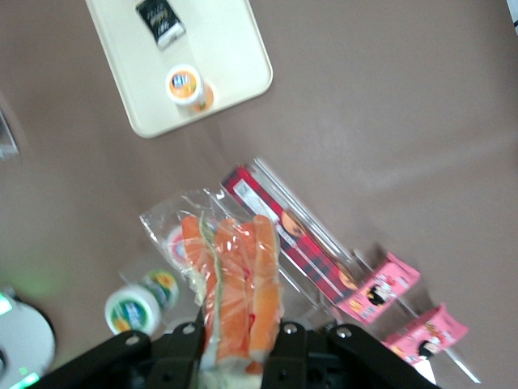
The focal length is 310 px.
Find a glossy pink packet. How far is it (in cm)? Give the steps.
Pixel: (394, 277)
Opposite edges: (353, 317), (406, 263)
Size in pixels = sqrt((406 - 353)**2 + (317 - 263)**2) = 76 px
True size ~ 11.6 cm
Depth = focal length * true size / size in pixels = 310 * 11.6 / 76 = 47.3 cm
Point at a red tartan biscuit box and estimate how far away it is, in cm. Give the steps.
Pixel: (299, 247)
Opposite edges: (230, 175), (347, 296)
Size in pixels = sqrt((347 - 230)**2 + (296 - 175)**2) = 168 px
True size ~ 23.2 cm
Depth = focal length * true size / size in pixels = 310 * 23.2 / 168 = 42.8 cm
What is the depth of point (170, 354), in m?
0.093
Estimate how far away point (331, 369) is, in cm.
9.8
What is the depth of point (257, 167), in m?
0.539
